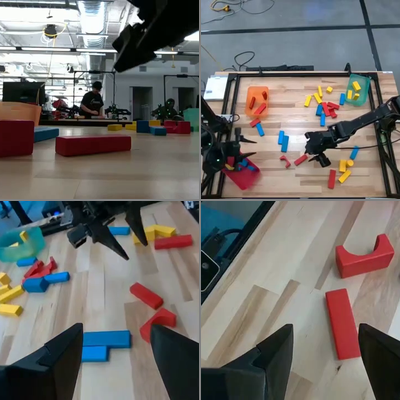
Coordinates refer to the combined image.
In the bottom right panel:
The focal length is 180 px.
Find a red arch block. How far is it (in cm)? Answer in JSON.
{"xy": [364, 256], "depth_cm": 20.0}
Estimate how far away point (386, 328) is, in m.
0.194
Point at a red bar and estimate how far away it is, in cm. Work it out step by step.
Position in the image: (342, 331)
Opposite edges: (335, 290), (350, 358)
Apparent span = sqrt((350 - 335)**2 + (358 - 290)**2) = 70 px
Physical span ~ 7.5 cm
Depth = focal length * physical span / apparent span = 180 * 7.5 / 70 = 19.3 cm
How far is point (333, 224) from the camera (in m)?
0.263
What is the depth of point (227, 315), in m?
0.230
